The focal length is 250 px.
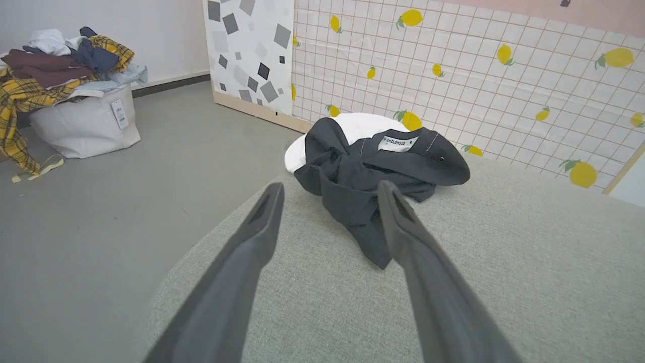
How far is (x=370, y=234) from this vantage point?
256mm

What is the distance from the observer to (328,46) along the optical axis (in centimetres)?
100.5

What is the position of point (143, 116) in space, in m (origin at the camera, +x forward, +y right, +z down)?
(1.280, -0.925, -0.293)

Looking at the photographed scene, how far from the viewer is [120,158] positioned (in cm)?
97.4

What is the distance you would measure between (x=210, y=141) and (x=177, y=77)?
0.828 meters

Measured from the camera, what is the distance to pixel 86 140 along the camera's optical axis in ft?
3.062

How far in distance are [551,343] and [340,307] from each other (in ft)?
0.567

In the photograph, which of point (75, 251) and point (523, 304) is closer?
point (523, 304)

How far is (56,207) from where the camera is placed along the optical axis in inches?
28.94

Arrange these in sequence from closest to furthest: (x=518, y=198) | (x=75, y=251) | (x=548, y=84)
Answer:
(x=518, y=198)
(x=75, y=251)
(x=548, y=84)

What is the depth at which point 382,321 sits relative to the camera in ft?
0.660

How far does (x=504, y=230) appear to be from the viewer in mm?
284

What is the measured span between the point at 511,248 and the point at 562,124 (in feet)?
2.576

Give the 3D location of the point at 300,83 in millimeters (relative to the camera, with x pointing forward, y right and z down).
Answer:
(1149, -93, -413)

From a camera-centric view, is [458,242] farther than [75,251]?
No

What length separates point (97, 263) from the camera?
0.599m

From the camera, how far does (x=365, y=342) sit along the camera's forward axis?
0.623ft

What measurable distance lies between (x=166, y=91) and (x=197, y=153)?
0.863m

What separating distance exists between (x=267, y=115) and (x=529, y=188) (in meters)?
1.182

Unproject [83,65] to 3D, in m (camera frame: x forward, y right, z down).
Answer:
(0.836, -0.835, -0.376)

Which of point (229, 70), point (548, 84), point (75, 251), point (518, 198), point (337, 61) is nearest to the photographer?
point (518, 198)

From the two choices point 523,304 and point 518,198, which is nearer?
point 523,304

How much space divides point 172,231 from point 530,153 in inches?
46.48
